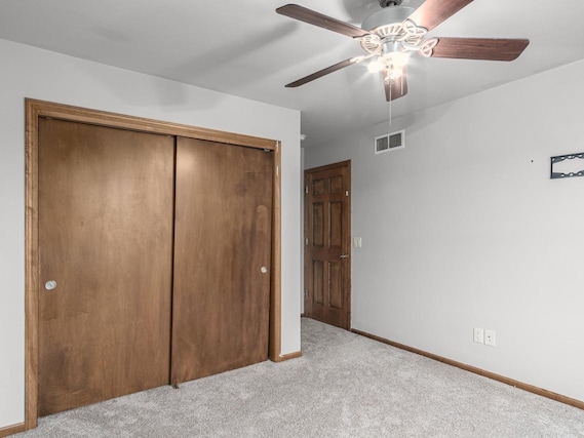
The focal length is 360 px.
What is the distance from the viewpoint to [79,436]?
214 centimetres

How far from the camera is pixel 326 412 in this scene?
7.86 ft

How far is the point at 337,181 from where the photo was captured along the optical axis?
4530mm

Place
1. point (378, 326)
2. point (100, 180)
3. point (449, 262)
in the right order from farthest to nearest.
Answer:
point (378, 326) → point (449, 262) → point (100, 180)

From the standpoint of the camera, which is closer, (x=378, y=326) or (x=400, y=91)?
(x=400, y=91)

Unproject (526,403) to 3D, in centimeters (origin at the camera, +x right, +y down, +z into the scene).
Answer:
(163, 129, 250)

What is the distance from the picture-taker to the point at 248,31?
2.07 m

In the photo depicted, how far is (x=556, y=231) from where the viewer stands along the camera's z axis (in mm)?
2580

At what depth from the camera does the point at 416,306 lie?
3540 millimetres

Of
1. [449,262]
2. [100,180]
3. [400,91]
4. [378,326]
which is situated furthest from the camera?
[378,326]

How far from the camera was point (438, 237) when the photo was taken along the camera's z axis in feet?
11.0

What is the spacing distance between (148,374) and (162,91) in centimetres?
216

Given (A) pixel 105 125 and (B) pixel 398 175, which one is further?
(B) pixel 398 175

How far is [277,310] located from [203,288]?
0.75 m

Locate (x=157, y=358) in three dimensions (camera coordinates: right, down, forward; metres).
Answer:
(-1.03, 1.07, 2.77)

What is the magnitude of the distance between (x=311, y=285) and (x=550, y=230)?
2.92 m

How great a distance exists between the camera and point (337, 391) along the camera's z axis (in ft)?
8.86

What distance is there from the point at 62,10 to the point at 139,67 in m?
0.69

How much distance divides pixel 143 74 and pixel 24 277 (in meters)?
1.60

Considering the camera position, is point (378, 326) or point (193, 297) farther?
point (378, 326)

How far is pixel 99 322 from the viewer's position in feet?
8.30

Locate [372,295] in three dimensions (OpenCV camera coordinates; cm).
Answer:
(90, 86, 403)

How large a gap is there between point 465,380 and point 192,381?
2195 millimetres
